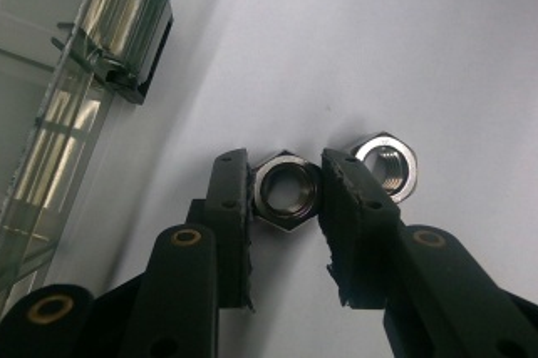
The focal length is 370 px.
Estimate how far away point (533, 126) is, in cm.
12.9
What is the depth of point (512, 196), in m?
0.13
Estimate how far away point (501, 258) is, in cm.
12.5
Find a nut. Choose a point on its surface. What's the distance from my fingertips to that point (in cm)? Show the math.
Where the fingertips would meet: pixel (284, 181), depth ≈ 11.4 cm
Nut: pixel (285, 186), depth ≈ 10.4 cm
Ahead = object depth − fingertip depth = 10.4 − 11.4 = -1.0 cm
Right of the fingertips ≈ 0.0 cm
Down from the fingertips ≈ 0.1 cm
Distance = √(ahead² + right² + down²) = √((-1.0)² + 0.0² + 0.1²) = 1.0 cm
